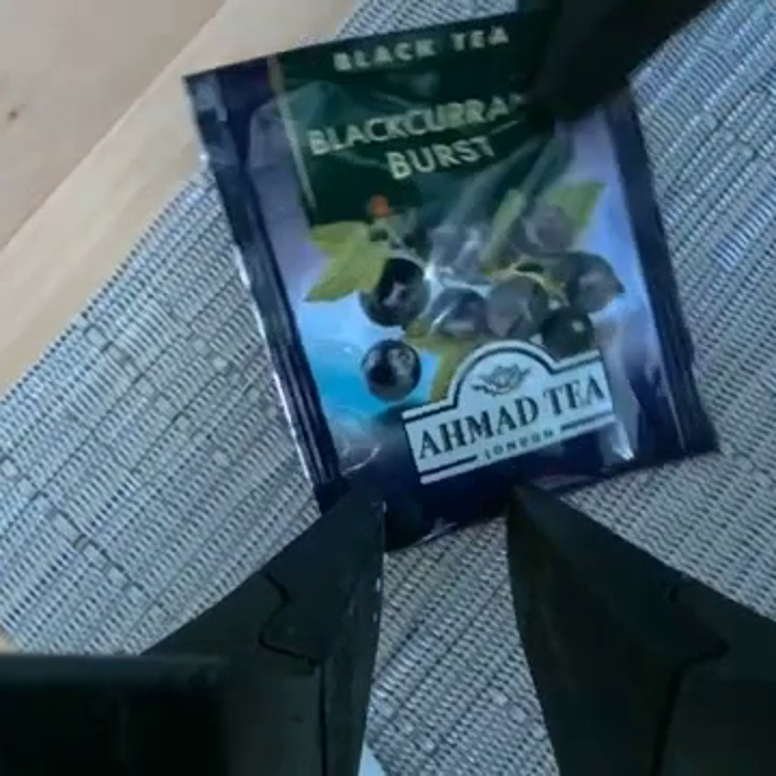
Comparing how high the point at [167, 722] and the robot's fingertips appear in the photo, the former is lower.
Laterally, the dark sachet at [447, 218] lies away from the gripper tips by 0.4 centimetres right.
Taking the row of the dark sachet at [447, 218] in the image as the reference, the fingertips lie below it.
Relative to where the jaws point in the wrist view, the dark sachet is 4.4 centimetres up.
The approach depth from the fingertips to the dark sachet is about 1.7 centimetres.
